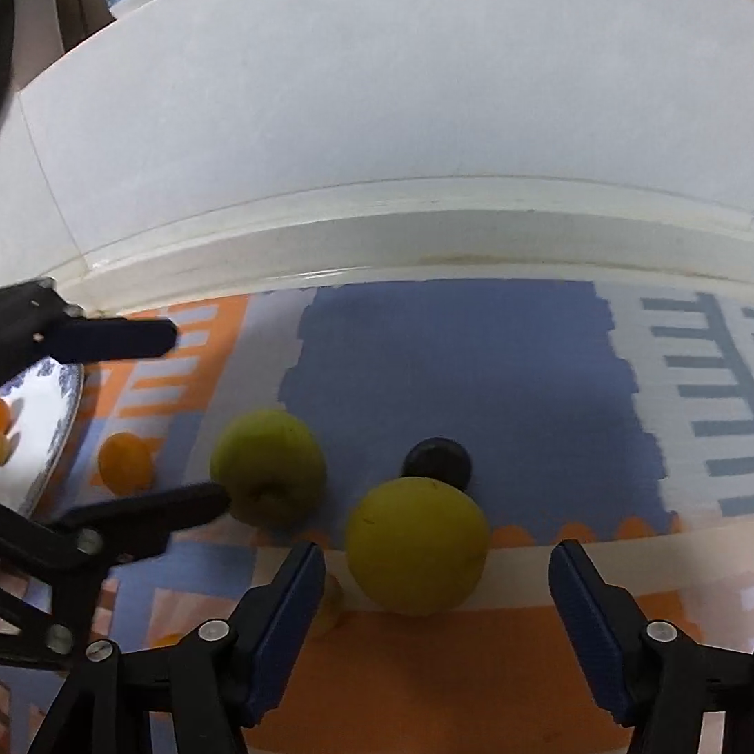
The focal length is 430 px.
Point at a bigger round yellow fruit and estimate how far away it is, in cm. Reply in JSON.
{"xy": [419, 545], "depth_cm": 12.5}
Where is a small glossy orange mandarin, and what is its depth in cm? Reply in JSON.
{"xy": [124, 462], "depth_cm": 17.1}
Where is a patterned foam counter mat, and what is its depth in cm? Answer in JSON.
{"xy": [500, 647], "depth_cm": 14.2}
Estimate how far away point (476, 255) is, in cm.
28.0
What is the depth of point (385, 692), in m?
0.133
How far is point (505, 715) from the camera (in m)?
0.126
